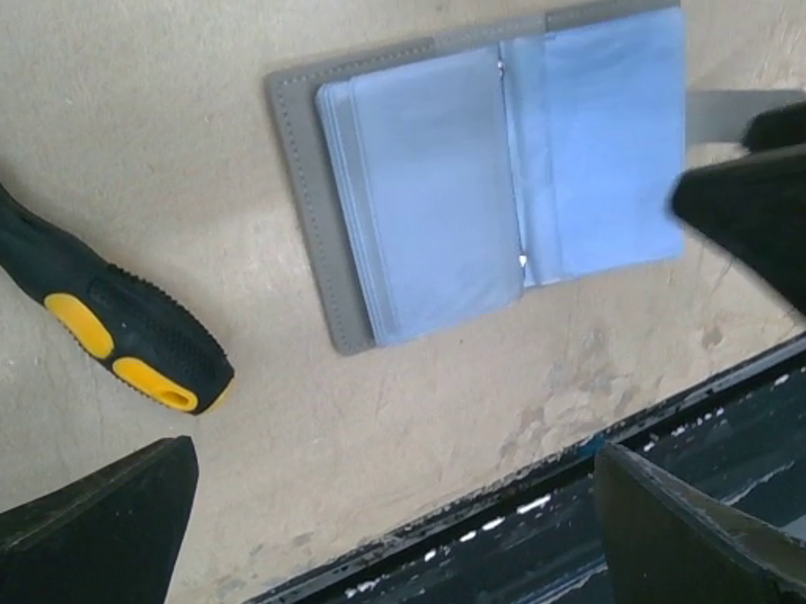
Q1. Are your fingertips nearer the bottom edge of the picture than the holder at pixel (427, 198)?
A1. yes

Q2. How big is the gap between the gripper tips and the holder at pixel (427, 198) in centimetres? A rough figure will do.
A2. 12

